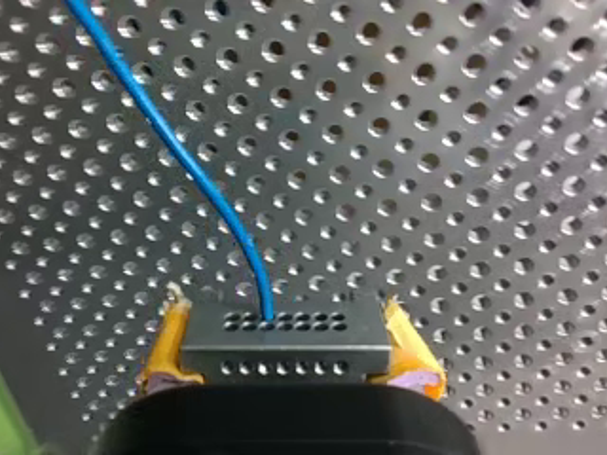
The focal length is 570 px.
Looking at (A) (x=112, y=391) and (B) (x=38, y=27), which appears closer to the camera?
(B) (x=38, y=27)

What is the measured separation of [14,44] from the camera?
0.836 ft

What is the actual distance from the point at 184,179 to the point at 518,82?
0.508ft

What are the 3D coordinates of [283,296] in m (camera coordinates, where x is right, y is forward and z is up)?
(-0.011, 0.307, -0.037)

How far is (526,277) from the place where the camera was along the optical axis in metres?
0.28

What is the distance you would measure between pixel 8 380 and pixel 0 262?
95 millimetres

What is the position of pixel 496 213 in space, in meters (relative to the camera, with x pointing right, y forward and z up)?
(0.090, 0.272, 0.007)

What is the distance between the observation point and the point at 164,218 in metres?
0.29

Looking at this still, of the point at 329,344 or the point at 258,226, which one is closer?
the point at 329,344

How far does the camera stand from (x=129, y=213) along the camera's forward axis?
29.1 centimetres

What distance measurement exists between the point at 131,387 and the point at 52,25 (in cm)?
21.7

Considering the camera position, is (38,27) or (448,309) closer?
(38,27)

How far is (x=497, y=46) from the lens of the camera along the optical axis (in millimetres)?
235

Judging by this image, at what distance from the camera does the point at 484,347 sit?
1.012 feet

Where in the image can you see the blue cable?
(177, 154)

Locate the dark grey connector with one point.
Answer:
(285, 353)

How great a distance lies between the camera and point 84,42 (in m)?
0.25

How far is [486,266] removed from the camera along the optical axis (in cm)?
28.5

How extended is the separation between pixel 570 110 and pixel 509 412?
17.5 centimetres
